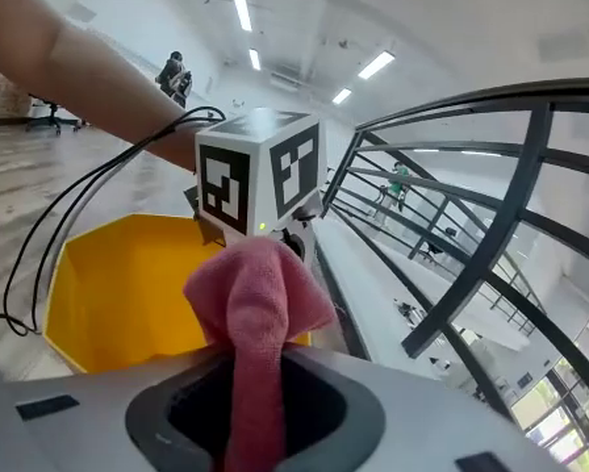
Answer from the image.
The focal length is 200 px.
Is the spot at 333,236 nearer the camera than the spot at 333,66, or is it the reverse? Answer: The spot at 333,236
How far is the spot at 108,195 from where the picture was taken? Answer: About 0.68 m
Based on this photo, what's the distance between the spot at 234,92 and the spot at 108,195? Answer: About 5.80 m
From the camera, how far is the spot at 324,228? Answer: About 1.54 m
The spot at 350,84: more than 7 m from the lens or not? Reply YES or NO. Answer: NO
